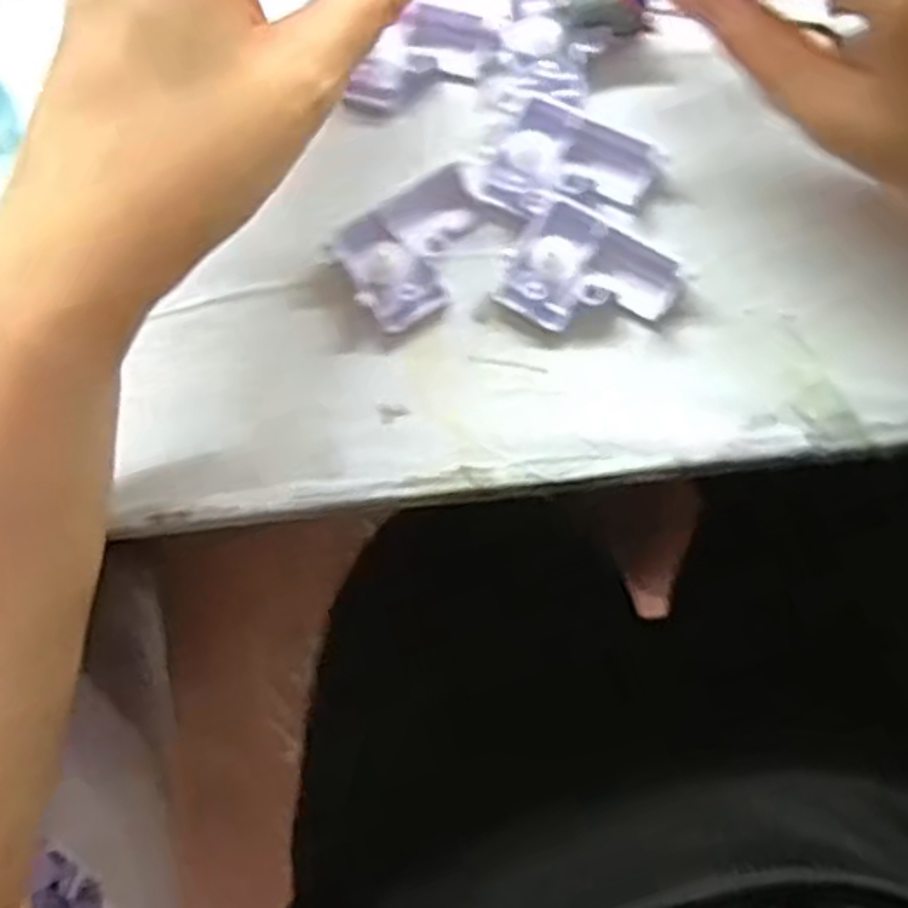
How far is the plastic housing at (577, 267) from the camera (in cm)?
30.0
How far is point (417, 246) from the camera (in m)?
0.301
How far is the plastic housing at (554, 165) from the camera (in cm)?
30.7
